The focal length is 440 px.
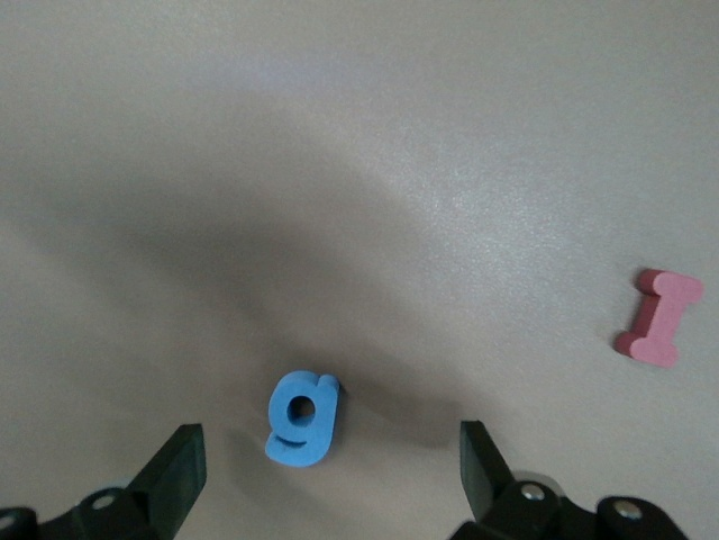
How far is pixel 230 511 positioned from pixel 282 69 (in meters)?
0.163

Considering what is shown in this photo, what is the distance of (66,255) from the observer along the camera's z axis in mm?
155

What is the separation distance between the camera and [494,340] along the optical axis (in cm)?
15.6

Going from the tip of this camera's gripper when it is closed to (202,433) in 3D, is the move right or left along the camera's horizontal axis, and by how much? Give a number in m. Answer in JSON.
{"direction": "left", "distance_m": 0.044}

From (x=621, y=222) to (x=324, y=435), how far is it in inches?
4.96

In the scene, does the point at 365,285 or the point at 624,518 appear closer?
the point at 624,518

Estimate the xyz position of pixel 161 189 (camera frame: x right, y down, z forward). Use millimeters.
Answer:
(-70, -29, 151)

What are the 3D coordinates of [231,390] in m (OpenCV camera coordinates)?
(-0.048, 0.044, 0.160)

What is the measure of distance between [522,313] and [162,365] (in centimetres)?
13.2

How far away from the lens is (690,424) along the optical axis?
158 millimetres

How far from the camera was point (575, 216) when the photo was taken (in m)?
0.149

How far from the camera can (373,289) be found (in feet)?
0.506

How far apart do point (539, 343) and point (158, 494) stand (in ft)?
0.425

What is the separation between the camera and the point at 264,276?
0.154m

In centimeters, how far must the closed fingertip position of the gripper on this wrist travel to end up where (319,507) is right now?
3.1

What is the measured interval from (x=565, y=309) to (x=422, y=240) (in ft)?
0.186

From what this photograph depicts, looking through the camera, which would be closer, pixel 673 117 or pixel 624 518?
pixel 624 518

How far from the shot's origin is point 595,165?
0.147 meters

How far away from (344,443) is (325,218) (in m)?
0.083

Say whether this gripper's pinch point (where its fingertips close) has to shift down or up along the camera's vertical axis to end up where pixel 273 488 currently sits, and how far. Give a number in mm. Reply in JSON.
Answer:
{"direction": "down", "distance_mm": 23}

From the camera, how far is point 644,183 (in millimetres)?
148

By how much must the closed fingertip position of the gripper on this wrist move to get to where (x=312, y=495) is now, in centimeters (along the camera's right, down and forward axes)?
(-0.8, 2.5, 0.1)

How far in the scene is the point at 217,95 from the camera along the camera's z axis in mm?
147

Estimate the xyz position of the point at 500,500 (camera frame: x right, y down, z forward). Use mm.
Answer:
(33, 54, 103)
